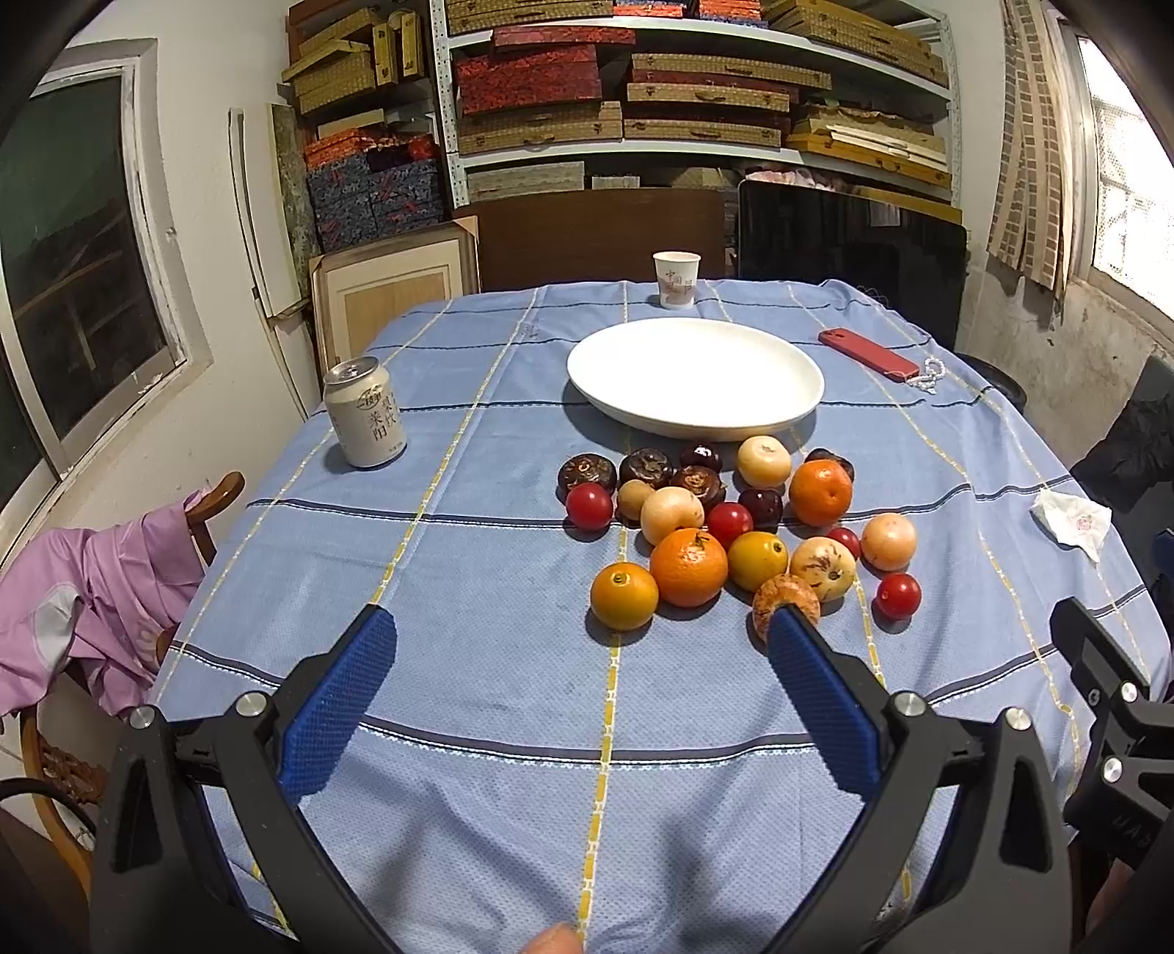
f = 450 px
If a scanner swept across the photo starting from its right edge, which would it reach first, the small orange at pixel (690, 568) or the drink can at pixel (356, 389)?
the small orange
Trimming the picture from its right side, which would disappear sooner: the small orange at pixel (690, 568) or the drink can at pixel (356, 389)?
the small orange
